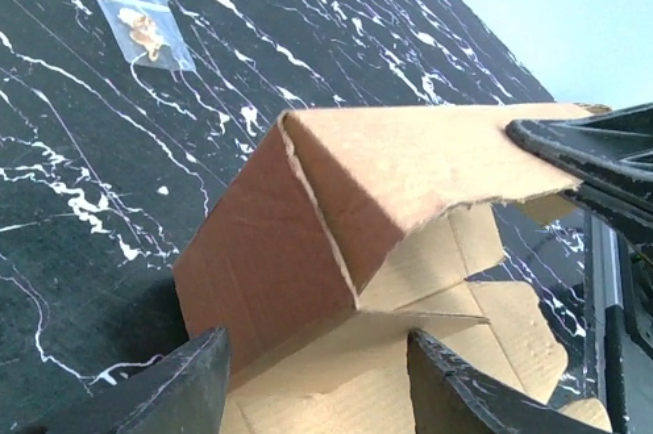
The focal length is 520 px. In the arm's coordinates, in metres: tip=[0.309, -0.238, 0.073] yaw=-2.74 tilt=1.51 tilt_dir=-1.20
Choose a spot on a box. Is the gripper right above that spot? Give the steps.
Box: at (344, 240)
Spot straight below the gripper: (315, 343)
Error right in the picture ~ -0.016 m, after correcting for the viewing angle (in raw pixels, the point is right of the landing spot)
Error up in the picture ~ 0.005 m
Picture right, in the arm's axes = (cos(yaw), sin(yaw)) = (cos(-2.74), sin(-2.74)) = (-0.920, -0.391)
Picture up, in the arm's axes = (-sin(yaw), cos(yaw)) = (0.391, -0.920)
Move = error right * picture right + error up * picture up = -0.016 * (-0.920, -0.391) + 0.005 * (0.391, -0.920) = (0.017, 0.002) m
Goal = tip + move = (0.309, -0.238) + (0.017, 0.002) = (0.326, -0.236) m
Length of the move = sqrt(0.017**2 + 0.002**2) = 0.017 m
Lined up (within 0.02 m)? 0.017 < 0.02, so yes
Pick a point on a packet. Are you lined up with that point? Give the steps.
Packet: at (140, 16)
Spot straight below the gripper: (315, 343)
Error right in the picture ~ -0.078 m
Error up in the picture ~ 0.194 m
Picture right, in the arm's axes = (cos(yaw), sin(yaw)) = (cos(-2.74), sin(-2.74)) = (-0.920, -0.391)
Picture up, in the arm's axes = (-sin(yaw), cos(yaw)) = (0.391, -0.920)
Move = error right * picture right + error up * picture up = -0.078 * (-0.920, -0.391) + 0.194 * (0.391, -0.920) = (0.148, -0.148) m
Goal = tip + move = (0.309, -0.238) + (0.148, -0.148) = (0.457, -0.386) m
Length of the move = sqrt(0.148**2 + (-0.148)**2) = 0.209 m
Lined up (within 0.02 m)? 0.209 >= 0.02, so no
